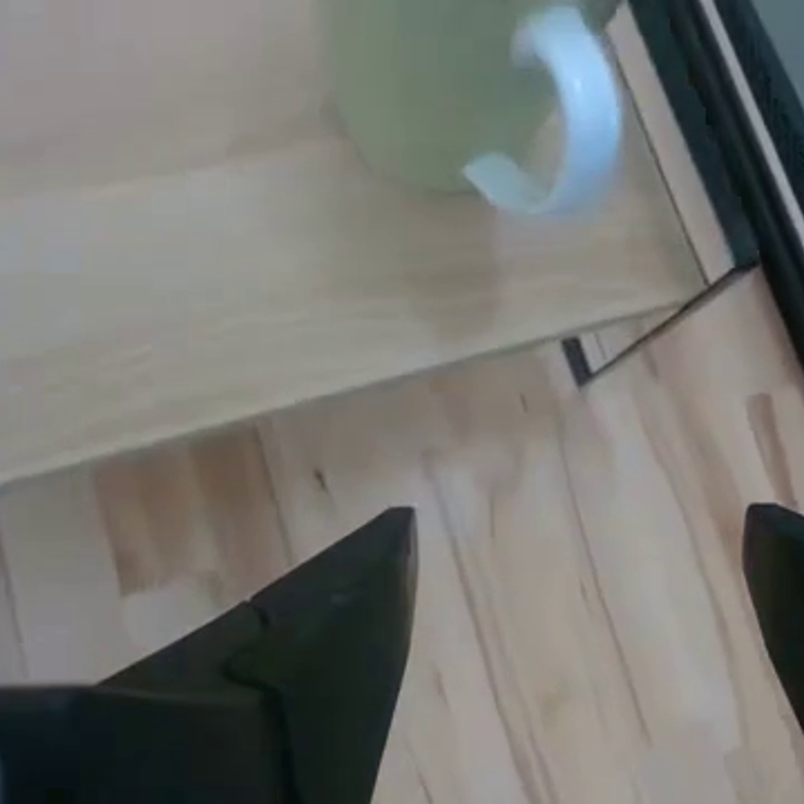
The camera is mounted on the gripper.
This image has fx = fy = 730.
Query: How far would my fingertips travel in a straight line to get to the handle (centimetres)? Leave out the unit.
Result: 11.9
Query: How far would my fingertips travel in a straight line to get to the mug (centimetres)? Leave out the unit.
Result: 14.3
